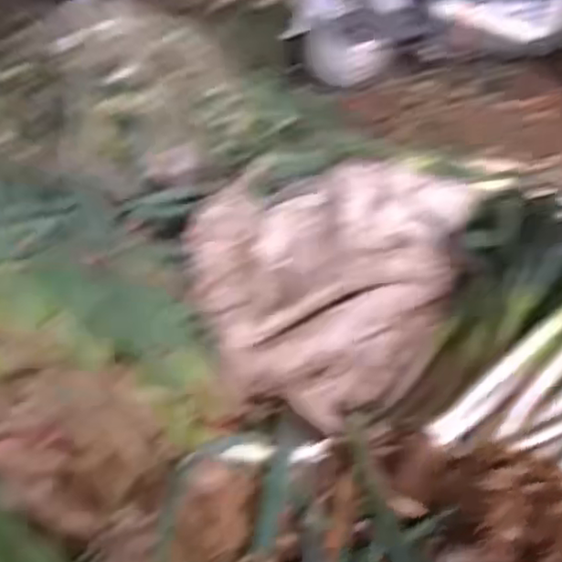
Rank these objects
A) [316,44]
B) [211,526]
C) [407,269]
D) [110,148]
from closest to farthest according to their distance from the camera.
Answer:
[211,526] < [407,269] < [110,148] < [316,44]

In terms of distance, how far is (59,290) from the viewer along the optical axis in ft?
3.282

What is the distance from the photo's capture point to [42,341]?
2.824 ft

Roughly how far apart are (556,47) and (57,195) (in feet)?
6.126

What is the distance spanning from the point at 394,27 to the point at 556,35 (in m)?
0.563

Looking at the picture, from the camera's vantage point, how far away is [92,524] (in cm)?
74.6

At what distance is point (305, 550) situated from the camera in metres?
0.855

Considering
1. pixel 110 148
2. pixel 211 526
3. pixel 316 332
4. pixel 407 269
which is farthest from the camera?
pixel 110 148

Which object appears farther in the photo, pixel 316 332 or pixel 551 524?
pixel 316 332

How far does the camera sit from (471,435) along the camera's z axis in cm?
92.7

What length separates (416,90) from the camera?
7.856ft

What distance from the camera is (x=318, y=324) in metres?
1.325

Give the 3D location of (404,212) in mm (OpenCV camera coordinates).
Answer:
(312, -159, 1596)

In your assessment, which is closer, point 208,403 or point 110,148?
point 208,403

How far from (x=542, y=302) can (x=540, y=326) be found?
56mm

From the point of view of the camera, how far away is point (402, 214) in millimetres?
1595

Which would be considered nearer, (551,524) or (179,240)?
(551,524)

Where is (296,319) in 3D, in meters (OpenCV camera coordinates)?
(0.037, 0.086, 1.322)

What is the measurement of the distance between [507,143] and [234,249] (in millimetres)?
1193

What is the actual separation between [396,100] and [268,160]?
95.8 centimetres

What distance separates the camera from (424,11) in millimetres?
2289

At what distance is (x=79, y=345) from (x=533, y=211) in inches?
41.85

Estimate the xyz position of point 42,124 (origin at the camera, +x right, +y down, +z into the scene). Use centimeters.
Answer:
(-54.0, -33.8, 164.7)
